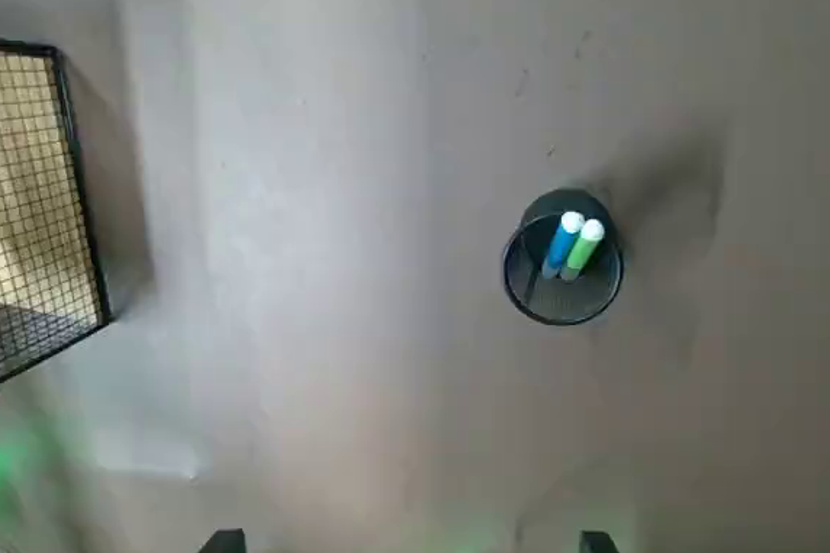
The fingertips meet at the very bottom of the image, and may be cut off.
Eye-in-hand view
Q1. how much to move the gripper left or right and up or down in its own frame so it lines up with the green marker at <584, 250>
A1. 10.6 cm right, 8.9 cm up

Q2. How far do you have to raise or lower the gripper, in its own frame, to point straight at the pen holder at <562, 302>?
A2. 4.9 cm up

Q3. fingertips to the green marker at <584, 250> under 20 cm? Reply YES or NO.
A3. NO

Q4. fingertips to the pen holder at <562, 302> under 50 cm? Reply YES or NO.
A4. YES

